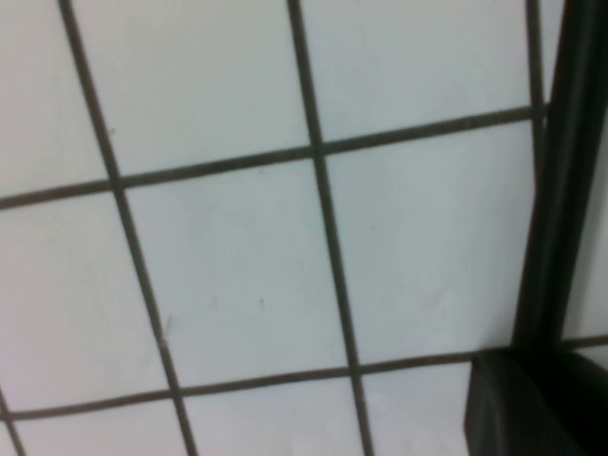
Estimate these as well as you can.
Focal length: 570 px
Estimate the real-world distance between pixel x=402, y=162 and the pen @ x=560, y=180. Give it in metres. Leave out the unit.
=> 0.029
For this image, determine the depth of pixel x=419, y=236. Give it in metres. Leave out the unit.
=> 0.113
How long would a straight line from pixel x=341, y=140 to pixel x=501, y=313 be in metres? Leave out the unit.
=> 0.048
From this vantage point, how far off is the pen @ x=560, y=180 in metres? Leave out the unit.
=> 0.107
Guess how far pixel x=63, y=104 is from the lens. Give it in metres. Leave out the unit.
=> 0.108
